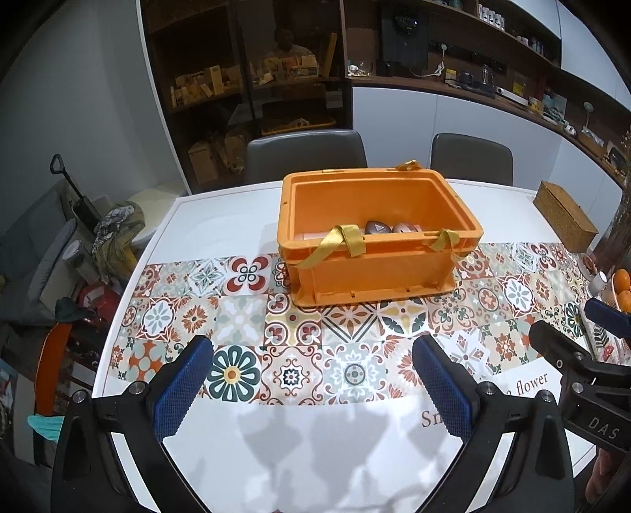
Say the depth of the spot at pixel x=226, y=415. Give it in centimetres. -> 28.9 cm
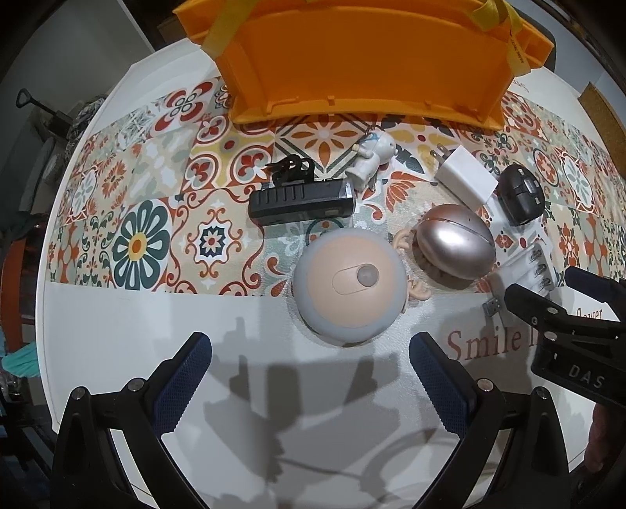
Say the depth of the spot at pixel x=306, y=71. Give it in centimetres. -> 15.0 cm
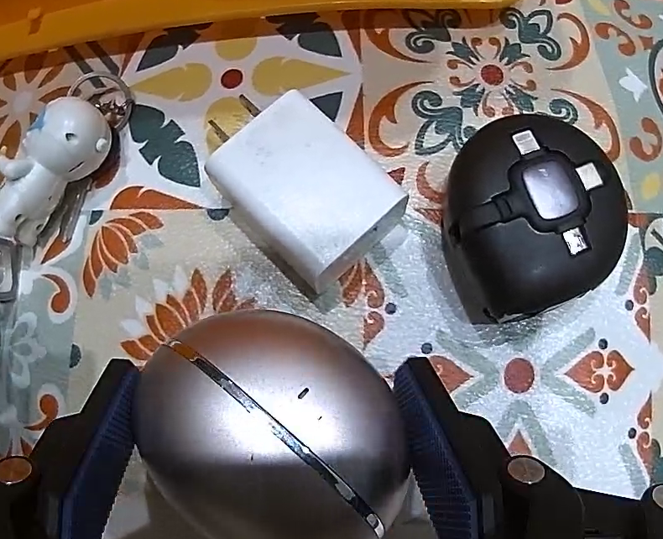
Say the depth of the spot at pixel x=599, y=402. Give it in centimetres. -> 13.7 cm
